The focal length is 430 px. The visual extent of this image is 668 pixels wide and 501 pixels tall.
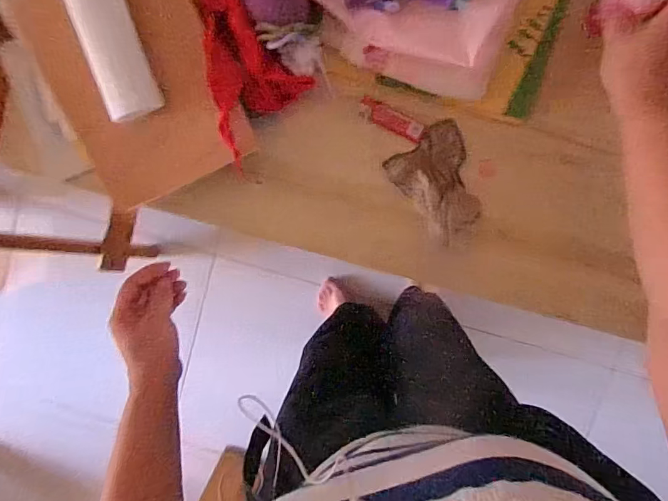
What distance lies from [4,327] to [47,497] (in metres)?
0.709

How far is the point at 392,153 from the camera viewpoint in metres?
0.520

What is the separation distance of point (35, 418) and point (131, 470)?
1537mm

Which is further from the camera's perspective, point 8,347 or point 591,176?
point 8,347

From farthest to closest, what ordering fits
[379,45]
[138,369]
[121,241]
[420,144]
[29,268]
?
[29,268] > [121,241] > [420,144] > [379,45] > [138,369]

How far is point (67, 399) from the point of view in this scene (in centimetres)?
167.0

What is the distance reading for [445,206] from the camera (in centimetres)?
49.4

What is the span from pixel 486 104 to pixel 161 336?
44.6 centimetres

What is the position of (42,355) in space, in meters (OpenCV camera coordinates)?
(-1.041, 0.375, 1.554)

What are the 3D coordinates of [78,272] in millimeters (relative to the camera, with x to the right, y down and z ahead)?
(-940, 82, 1599)

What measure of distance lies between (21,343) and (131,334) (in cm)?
138.5

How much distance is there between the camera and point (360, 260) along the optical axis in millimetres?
549

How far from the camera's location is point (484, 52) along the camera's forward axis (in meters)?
0.446

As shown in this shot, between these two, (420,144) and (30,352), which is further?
(30,352)

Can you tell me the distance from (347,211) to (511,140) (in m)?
0.215

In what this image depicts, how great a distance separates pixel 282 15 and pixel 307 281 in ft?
3.249

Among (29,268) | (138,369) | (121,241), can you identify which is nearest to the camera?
(138,369)

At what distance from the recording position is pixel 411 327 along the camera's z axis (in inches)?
32.38

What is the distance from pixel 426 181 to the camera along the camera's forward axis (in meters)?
0.499

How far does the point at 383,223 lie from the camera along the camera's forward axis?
0.541 meters

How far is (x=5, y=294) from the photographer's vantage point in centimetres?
138.4

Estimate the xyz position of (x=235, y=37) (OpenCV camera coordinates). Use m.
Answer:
(-0.101, -0.219, 0.447)

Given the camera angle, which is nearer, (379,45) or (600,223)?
(379,45)
